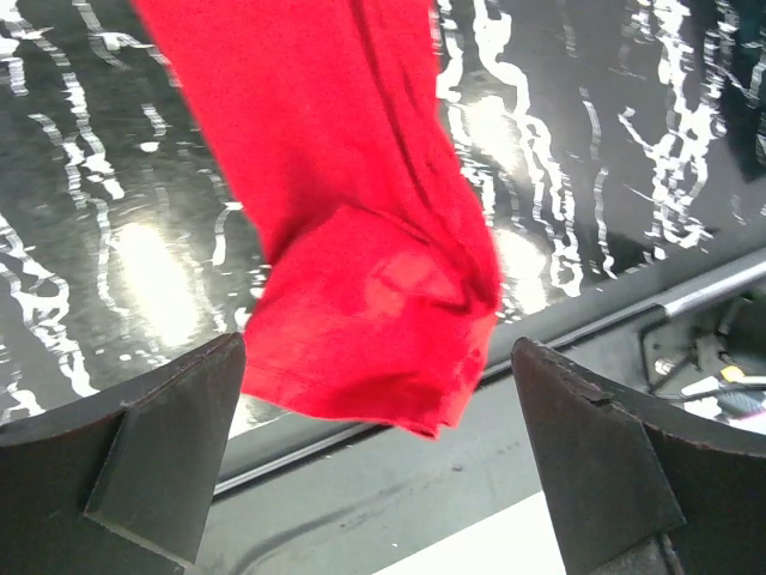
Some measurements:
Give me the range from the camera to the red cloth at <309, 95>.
Depth: 28 centimeters.
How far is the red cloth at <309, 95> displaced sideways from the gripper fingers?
Something like 5 centimeters left.
